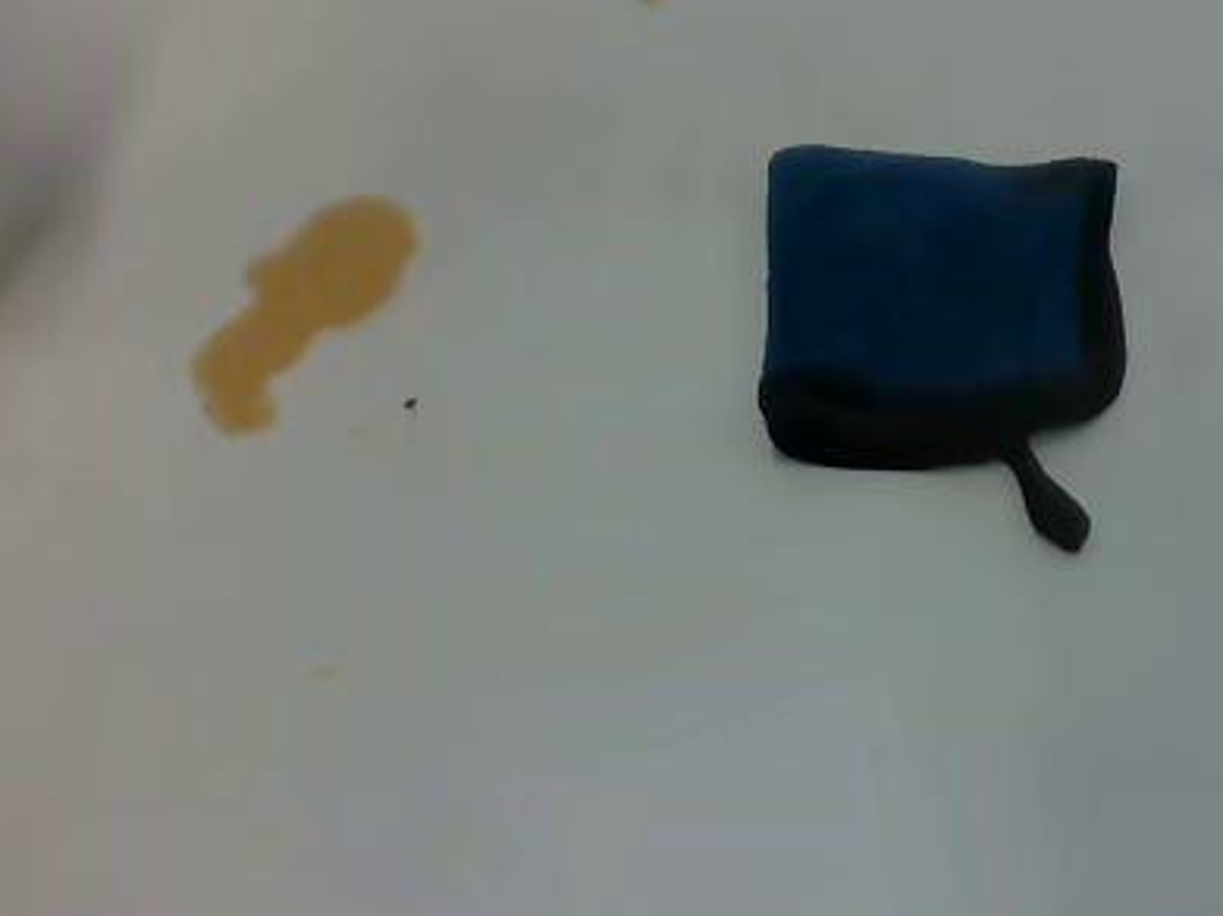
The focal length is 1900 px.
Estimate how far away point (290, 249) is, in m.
0.63
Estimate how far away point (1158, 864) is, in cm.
50.2
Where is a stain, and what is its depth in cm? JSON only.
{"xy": [337, 271], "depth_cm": 62.6}
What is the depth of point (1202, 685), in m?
0.53
